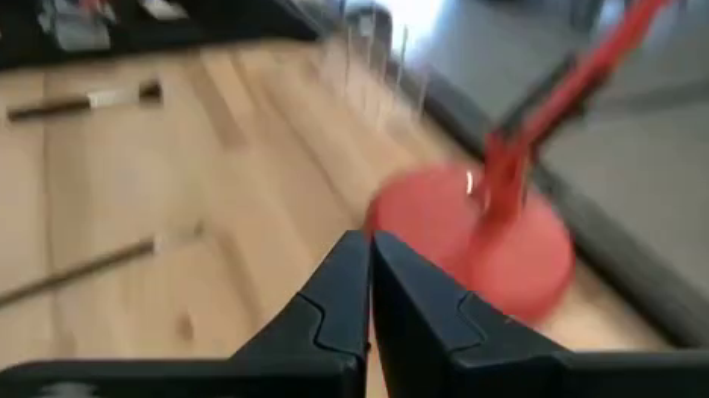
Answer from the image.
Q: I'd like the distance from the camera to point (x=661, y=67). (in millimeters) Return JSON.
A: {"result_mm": 2684}
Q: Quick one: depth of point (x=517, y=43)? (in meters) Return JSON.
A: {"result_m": 2.72}
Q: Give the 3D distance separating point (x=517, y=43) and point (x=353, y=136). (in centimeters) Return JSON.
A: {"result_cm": 255}
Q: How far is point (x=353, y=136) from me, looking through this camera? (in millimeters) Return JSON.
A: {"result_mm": 465}
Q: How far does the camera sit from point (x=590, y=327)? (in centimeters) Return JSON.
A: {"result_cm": 33}
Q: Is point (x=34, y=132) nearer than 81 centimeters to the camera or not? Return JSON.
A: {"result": true}
